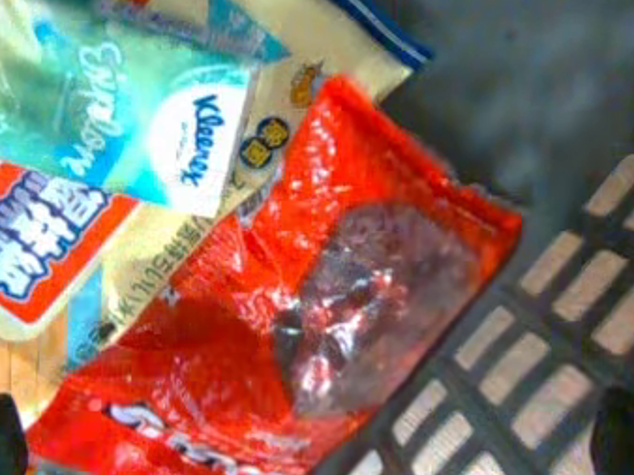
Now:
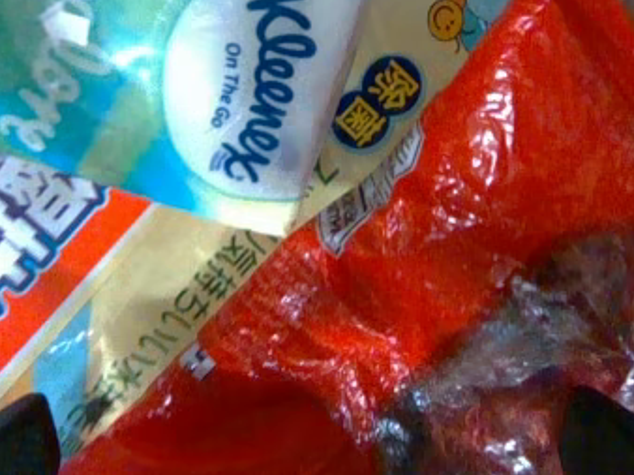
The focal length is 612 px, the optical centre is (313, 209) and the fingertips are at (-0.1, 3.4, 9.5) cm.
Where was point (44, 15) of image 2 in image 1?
[88, 107]
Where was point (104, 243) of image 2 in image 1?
[109, 229]
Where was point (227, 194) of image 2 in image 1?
[182, 194]
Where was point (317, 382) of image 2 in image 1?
[241, 301]
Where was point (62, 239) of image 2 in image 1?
[84, 228]
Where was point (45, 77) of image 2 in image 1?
[87, 137]
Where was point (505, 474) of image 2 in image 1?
[342, 347]
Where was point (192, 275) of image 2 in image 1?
[162, 245]
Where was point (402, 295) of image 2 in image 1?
[282, 250]
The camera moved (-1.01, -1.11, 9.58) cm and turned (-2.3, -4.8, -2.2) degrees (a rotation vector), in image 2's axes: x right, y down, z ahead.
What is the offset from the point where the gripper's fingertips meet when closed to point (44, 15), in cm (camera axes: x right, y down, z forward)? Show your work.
In image 1: (88, 107)
Lens distortion: small
With the camera's turn undone = (88, 107) rotated by (2.3, 4.8, 2.2) degrees = (148, 77)
Parallax in x = 148 - 44 = 104 px
Pixels from centre = 148 - 313 = -165 px
Depth = (focal length · move right - pixels from centre · move ahead) / parallax = (612 · (-1.01) - (-165) · 9.58) / 104 = (-618.12 - (-1580.7)) / 104 = 962.58 / 104 = 9.3 cm
Right of the camera = (x - centre x) · depth / focal length = (44 - 313) · 9.3 / 612 = -4.1 cm
Down from the camera = (y - centre y) · depth / focal length = (15 - 209) · 9.3 / 612 = -2.9 cm
From the fingertips = (right, down, depth) - fingertips = (-4.1, -2.9, 9.3) - (-0.1, 3.4, 9.5) = (-4.0, -6.3, -0.2) cm
Is that point where the fingertips would close? no
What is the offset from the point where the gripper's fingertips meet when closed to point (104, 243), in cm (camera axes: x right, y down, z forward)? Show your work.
In image 1: (109, 229)
Lens distortion: small
With the camera's turn undone = (109, 229) rotated by (2.3, 4.8, 2.2) degrees = (164, 198)
Parallax in x = 164 - 104 = 60 px
Pixels from centre = 164 - 313 = -149 px
Depth = (focal length · move right - pixels from centre · move ahead) / parallax = (612 · (-1.01) - (-149) · 9.58) / 60 = (-618.12 - (-1427.42)) / 60 = 809.3 / 60 = 13.5 cm
Right of the camera = (x - centre x) · depth / focal length = (104 - 313) · 13.5 / 612 = -4.6 cm
Down from the camera = (y - centre y) · depth / focal length = (243 - 209) · 13.5 / 612 = 0.8 cm
From the fingertips = (right, down, depth) - fingertips = (-4.6, 0.8, 13.5) - (-0.1, 3.4, 9.5) = (-4.5, -2.6, 4.0) cm
Is that point where the fingertips would close? no
